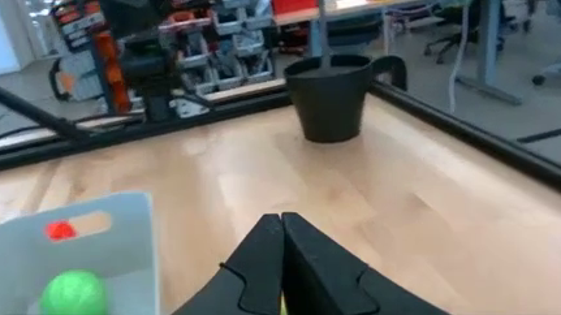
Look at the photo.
In this image, the depth of the spot at (462, 163) is roughly 19.4 in.
Measured from the camera, the spot at (393, 160) is 20.5 in away.
Ranking the spot at (164, 158) and the spot at (80, 233) by depth, the farther comes out as the spot at (164, 158).
Judging by eye, the spot at (99, 228) is 14.3 in from the camera.
distance from the spot at (486, 116) to the spot at (393, 160) is roughly 92.9 in
